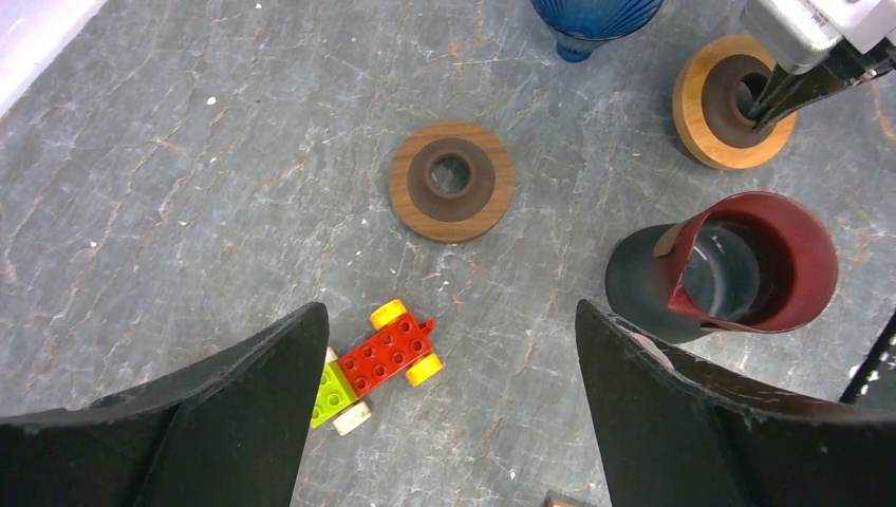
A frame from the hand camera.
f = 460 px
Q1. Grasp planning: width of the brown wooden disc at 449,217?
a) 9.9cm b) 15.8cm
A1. a) 9.9cm

